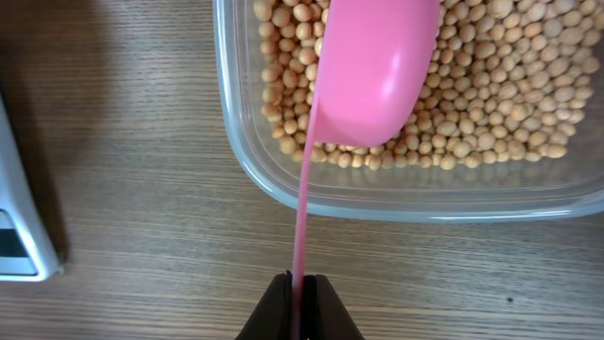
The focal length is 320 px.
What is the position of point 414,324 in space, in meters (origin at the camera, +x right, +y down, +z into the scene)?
(0.078, 0.107, 0.220)

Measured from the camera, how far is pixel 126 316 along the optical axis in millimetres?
245

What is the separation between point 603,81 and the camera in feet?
0.42

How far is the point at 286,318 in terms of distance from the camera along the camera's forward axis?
0.224 ft

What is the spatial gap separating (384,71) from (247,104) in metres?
0.05

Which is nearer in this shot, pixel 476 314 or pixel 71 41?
pixel 71 41

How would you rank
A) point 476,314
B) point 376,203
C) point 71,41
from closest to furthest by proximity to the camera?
1. point 376,203
2. point 71,41
3. point 476,314

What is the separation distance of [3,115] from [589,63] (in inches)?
12.10

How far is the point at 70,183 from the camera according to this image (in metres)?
0.21

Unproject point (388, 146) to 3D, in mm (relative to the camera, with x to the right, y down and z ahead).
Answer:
(40, -11, 150)

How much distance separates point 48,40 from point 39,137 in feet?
0.21

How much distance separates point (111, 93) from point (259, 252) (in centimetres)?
13.7

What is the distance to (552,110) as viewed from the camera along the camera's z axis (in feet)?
0.45

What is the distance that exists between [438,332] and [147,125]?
0.781ft

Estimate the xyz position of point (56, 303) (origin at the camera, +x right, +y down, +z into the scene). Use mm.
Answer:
(-193, 105, 248)

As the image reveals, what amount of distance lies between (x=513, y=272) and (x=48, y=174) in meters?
0.31

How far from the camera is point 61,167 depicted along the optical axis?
8.35 inches

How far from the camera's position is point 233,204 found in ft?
0.68

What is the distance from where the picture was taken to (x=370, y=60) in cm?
10.7

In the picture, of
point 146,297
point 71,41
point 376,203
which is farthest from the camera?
point 146,297

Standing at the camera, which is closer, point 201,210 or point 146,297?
point 201,210

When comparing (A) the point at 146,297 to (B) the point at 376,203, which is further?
(A) the point at 146,297

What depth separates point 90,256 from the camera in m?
0.23
